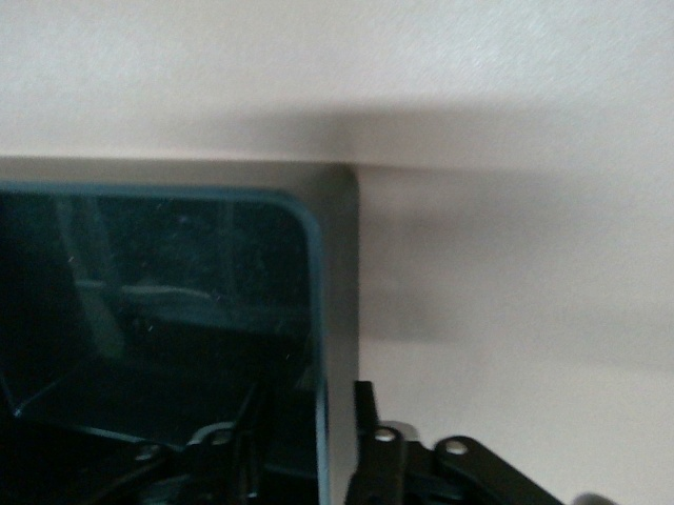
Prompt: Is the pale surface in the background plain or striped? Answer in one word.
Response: Plain

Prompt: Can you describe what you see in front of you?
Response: A dark, glossy object with a rounded corner and a grey rim fills the lower left, against a plain pale surface. Soft shadows fall on the pale surface to its right. Black mechanical parts with metal screws show along the bottom.

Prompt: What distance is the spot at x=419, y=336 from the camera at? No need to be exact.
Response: The spot at x=419, y=336 lies at roughly 224 millimetres from the camera.

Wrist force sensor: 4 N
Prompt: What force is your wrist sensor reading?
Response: 4 N

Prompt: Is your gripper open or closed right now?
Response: It looks open

